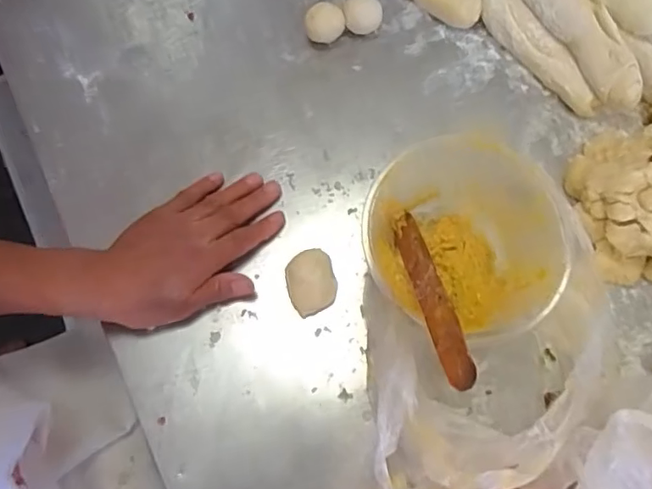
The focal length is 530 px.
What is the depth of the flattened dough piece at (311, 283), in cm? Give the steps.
Endpoints: (309, 249), (309, 317)
Actual span ≈ 6.2 cm
Apparent span = 317 - 249 = 68 px
Depth = focal length × actual span / apparent span = 530 × 6.2 / 68 = 48.3 cm
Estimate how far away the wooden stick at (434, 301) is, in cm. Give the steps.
Endpoints: (401, 214), (468, 390)
Actual span ≈ 14.7 cm
Apparent span = √((468 - 401)² + (390 - 214)²) = 188 px
Depth = focal length × actual span / apparent span = 530 × 14.7 / 188 = 41.4 cm
